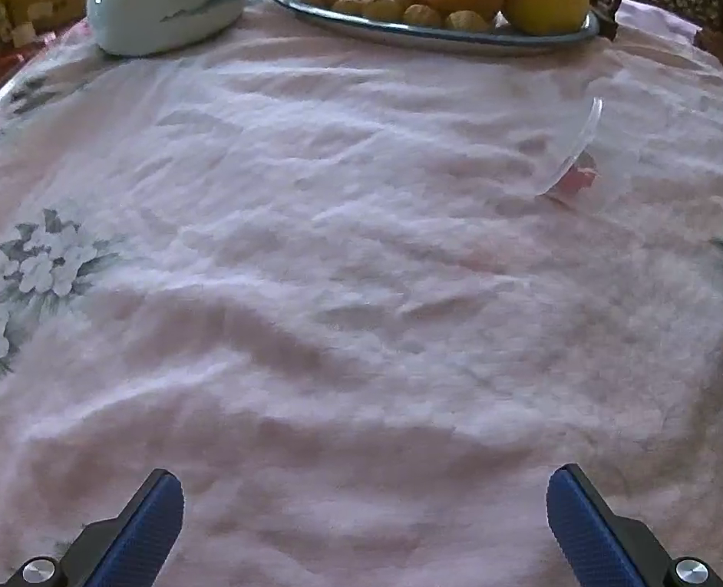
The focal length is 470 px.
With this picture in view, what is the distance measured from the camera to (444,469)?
0.444ft

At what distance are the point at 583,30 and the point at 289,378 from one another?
392mm

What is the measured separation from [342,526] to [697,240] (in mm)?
223

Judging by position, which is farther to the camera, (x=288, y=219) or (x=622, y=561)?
(x=288, y=219)

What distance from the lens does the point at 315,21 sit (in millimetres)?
333

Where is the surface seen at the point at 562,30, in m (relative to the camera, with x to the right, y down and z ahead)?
(0.169, -0.230, 0.333)

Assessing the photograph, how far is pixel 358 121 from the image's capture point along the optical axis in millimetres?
247

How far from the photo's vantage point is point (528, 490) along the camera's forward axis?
130 millimetres

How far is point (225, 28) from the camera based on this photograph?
0.34 m

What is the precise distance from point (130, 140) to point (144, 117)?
26 mm

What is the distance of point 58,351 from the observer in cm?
15.5

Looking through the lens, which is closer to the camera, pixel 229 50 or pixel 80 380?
pixel 80 380

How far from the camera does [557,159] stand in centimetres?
23.4

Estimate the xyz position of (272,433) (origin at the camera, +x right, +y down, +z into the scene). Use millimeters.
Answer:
(-28, 43, 141)

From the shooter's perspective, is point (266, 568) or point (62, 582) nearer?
point (62, 582)

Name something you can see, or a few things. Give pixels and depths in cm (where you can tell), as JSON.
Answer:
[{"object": "fruit plate", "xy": [434, 24], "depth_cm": 30.7}, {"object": "clear plastic cup", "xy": [572, 151]}]

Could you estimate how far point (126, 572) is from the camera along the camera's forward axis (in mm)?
72

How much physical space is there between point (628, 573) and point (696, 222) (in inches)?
8.77
